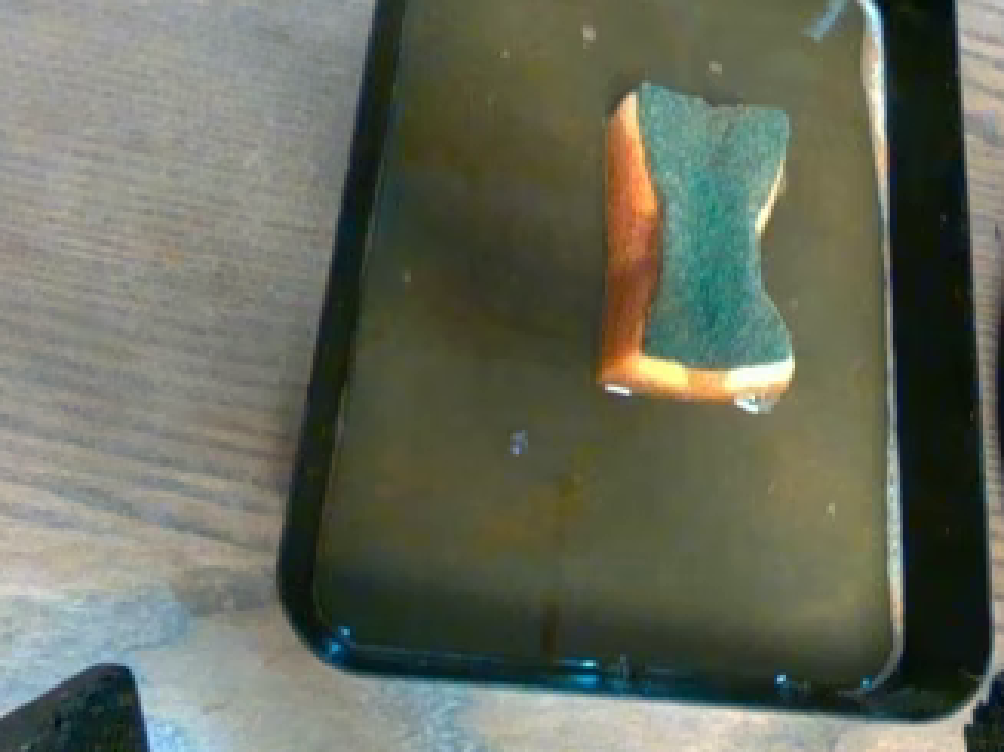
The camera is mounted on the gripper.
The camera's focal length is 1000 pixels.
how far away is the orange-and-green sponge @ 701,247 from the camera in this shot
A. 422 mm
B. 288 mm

B. 288 mm

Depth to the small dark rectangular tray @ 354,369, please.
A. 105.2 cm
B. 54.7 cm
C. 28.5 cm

C. 28.5 cm

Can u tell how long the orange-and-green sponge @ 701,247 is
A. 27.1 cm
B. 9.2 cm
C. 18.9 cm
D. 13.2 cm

B. 9.2 cm

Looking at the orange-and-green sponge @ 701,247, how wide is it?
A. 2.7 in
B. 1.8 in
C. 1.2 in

B. 1.8 in

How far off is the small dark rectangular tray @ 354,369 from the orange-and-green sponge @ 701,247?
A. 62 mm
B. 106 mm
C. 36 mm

B. 106 mm

